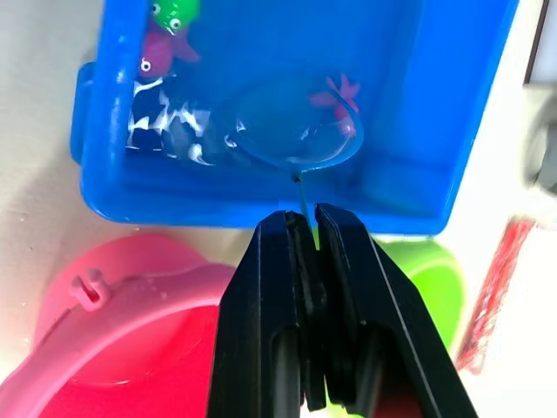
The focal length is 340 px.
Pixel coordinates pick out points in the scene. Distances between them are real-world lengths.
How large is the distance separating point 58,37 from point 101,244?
9.4 cm

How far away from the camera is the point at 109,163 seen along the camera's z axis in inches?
4.14

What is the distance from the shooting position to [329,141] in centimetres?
20.2

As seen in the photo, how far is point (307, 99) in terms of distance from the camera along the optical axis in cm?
19.8

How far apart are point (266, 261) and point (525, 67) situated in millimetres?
402

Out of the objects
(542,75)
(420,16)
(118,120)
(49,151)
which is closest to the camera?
(118,120)

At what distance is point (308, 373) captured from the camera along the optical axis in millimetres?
62

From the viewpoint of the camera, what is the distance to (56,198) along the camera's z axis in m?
0.16

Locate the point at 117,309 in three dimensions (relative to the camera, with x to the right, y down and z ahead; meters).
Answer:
(-0.051, 0.033, 0.107)

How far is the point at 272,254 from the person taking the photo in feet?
0.22

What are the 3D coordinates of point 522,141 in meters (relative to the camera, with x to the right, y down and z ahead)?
(0.272, -0.073, 0.375)

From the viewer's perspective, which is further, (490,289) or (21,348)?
(490,289)

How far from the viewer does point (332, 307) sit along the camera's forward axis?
6.4 cm

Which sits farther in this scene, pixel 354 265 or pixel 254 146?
pixel 254 146

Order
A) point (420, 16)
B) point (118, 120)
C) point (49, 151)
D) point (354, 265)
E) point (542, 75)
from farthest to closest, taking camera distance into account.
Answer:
point (542, 75)
point (420, 16)
point (49, 151)
point (118, 120)
point (354, 265)

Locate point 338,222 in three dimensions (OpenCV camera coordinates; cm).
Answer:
(1.3, 0.4, 7.6)

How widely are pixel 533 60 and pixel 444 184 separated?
247 millimetres

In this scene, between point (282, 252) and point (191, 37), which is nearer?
point (282, 252)

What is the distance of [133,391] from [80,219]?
0.313 feet

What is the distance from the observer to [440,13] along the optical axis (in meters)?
0.21

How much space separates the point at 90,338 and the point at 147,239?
0.257ft

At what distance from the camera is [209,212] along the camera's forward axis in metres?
0.13

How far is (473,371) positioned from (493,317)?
0.07 meters
